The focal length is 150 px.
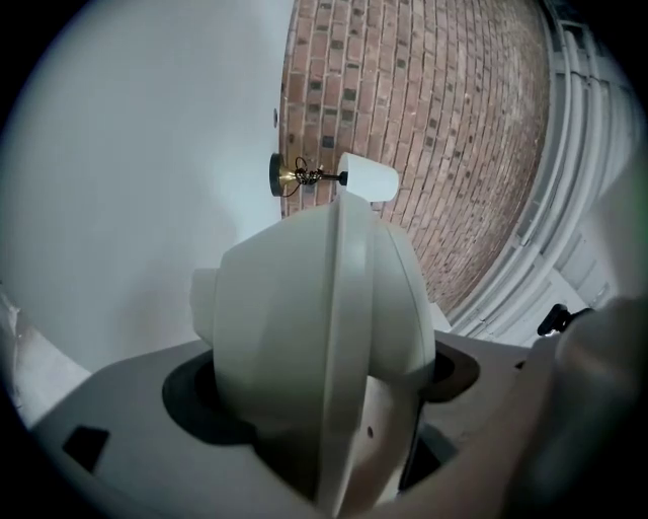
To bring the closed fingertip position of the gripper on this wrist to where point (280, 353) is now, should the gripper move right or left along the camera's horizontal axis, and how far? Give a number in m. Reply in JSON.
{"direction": "left", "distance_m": 0.025}

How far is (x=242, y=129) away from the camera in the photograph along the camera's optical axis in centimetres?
18.4

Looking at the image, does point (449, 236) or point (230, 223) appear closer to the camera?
point (230, 223)

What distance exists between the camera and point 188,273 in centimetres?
11.6

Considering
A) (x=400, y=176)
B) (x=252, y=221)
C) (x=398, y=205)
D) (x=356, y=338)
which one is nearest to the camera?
(x=356, y=338)

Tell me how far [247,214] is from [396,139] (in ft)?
1.885

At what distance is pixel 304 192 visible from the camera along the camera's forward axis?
0.554 m

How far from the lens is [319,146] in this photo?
0.460 metres

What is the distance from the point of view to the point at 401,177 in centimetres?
54.5

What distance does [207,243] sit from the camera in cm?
14.5

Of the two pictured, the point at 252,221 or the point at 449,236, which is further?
the point at 449,236

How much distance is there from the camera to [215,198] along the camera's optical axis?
0.501 feet

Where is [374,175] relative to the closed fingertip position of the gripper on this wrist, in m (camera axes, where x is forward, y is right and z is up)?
(0.277, 0.127, 0.280)

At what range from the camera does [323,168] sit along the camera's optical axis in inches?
20.07

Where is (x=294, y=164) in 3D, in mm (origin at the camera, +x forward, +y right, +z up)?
(489, -113, 329)

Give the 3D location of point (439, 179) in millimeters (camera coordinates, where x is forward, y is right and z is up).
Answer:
(550, 512, 347)

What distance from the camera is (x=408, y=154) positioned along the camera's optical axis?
48.8cm

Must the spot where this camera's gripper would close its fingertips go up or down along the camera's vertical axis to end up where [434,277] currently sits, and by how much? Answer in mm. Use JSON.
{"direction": "down", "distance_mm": 92}

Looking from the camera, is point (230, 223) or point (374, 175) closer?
point (230, 223)

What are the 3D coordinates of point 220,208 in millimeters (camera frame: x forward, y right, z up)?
(167, -134, 62)

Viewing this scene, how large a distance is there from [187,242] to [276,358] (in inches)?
5.45

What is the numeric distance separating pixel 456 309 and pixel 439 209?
150.3 cm

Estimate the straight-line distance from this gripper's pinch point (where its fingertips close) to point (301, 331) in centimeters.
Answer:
6.6

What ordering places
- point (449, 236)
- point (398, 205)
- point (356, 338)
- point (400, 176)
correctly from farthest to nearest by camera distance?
point (449, 236)
point (398, 205)
point (400, 176)
point (356, 338)

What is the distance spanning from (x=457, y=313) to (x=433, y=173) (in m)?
1.776

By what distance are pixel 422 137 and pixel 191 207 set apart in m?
0.733

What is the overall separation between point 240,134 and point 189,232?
0.599 feet
